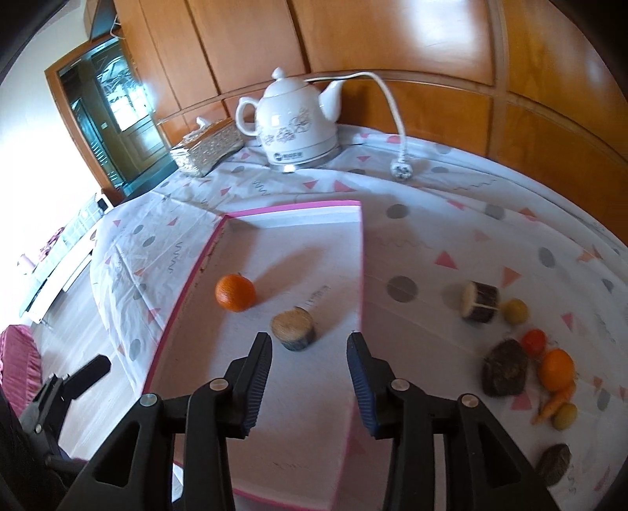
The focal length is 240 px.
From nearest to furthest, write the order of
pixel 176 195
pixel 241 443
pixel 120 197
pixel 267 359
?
1. pixel 267 359
2. pixel 241 443
3. pixel 176 195
4. pixel 120 197

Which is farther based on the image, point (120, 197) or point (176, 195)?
point (120, 197)

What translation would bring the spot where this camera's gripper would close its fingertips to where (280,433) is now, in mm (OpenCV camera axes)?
(-23, 88, 31)

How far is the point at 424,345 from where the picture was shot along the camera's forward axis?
0.18m

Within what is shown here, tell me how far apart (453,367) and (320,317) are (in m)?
0.13

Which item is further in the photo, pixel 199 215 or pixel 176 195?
pixel 176 195

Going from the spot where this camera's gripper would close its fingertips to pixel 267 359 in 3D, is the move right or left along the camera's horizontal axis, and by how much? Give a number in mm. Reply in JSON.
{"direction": "left", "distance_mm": 20}

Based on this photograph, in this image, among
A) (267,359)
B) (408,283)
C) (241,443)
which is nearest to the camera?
(267,359)

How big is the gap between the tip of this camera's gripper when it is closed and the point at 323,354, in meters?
0.07

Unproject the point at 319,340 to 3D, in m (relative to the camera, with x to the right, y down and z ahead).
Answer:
(0.009, 0.057, 0.206)

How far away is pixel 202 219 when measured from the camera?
0.39m

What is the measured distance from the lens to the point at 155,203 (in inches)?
20.58

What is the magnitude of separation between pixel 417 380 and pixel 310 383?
0.09 m

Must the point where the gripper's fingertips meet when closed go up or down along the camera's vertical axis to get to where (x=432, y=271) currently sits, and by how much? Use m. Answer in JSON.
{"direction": "up", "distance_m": 0.040}

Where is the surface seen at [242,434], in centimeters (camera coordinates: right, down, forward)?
(-2.1, 5.1, 6.3)

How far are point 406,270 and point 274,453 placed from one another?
209 millimetres

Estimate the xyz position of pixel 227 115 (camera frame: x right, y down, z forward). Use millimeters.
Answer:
(-276, -543, 662)

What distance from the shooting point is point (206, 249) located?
0.28 m

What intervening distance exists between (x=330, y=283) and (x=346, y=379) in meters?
0.10

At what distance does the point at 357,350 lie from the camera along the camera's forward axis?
10.0 centimetres

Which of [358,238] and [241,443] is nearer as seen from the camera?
[241,443]

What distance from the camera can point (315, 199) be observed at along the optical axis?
32.6 centimetres

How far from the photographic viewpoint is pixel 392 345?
0.19 meters

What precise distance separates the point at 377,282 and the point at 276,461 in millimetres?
186

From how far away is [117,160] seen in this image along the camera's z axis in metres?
2.65

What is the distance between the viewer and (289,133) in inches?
14.25

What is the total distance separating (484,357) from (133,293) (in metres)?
0.46
